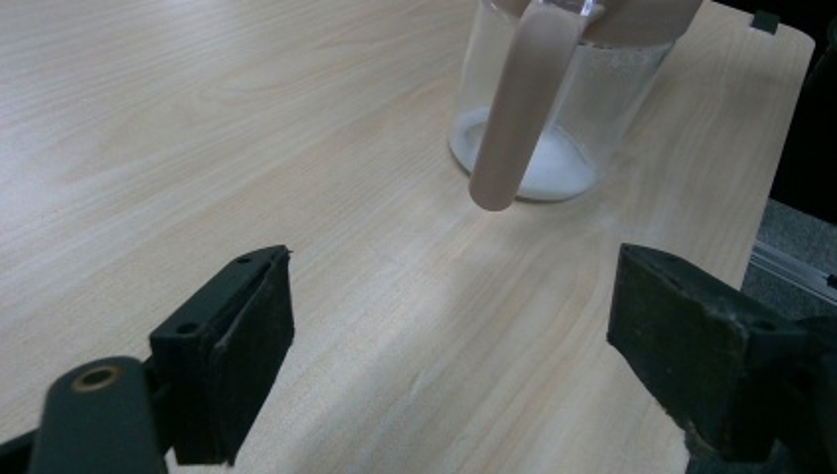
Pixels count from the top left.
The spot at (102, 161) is 0.000 meters above the tabletop.
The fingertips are 0.045 meters off the tabletop.
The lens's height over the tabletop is 0.135 meters.
